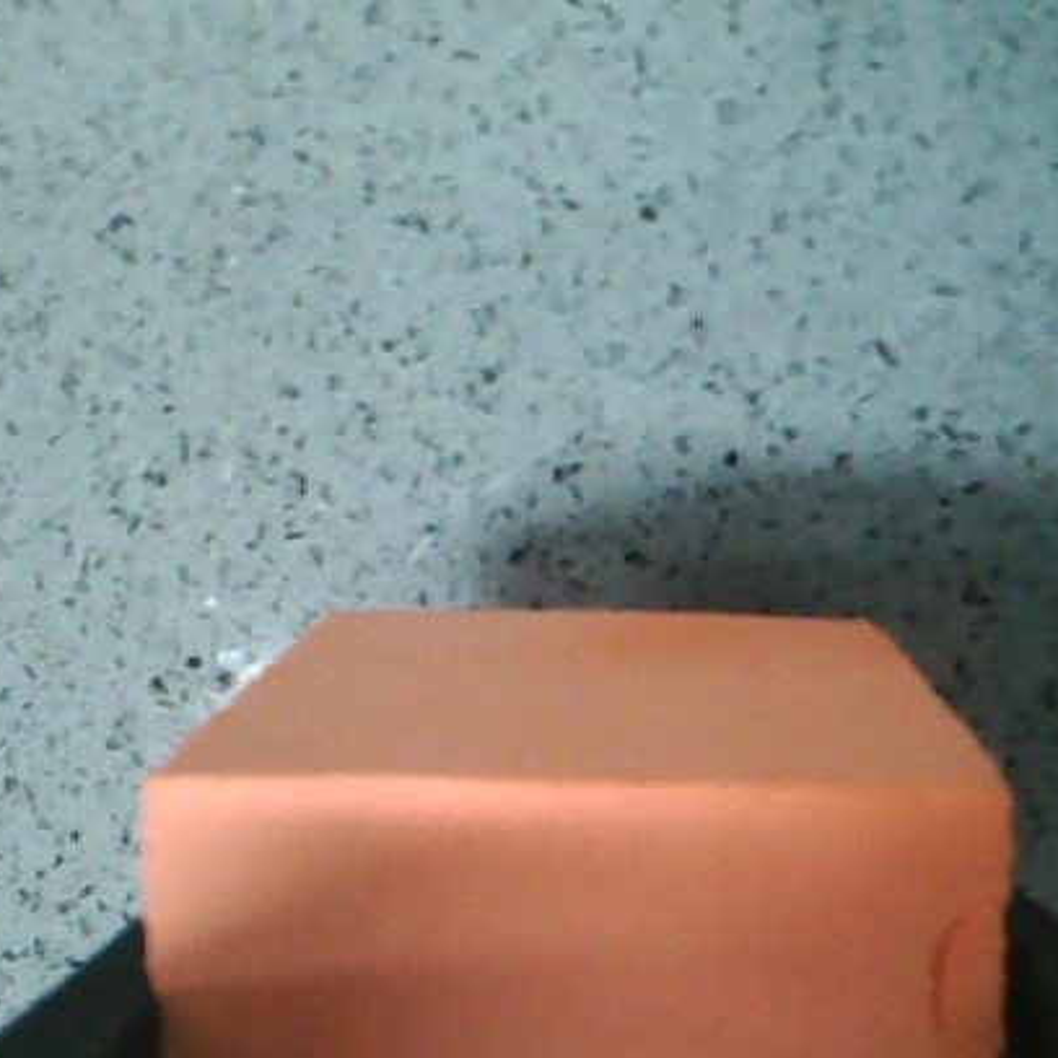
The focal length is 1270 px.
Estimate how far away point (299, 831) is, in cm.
8.9
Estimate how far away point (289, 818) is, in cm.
8.9
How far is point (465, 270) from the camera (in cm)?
16.4
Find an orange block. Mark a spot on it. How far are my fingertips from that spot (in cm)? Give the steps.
Where the fingertips would meet: pixel (607, 942), depth: about 11.7 cm
Orange block: pixel (579, 927), depth: about 8.7 cm
Ahead = object depth - fingertip depth = 8.7 - 11.7 = -3.0 cm
Right of the fingertips: about -0.3 cm
Down from the fingertips: about -0.9 cm
Total distance = sqrt(ahead^2 + right^2 + down^2) = sqrt((-3.0)^2 + (-0.3)^2 + (-0.9)^2) = 3.1 cm
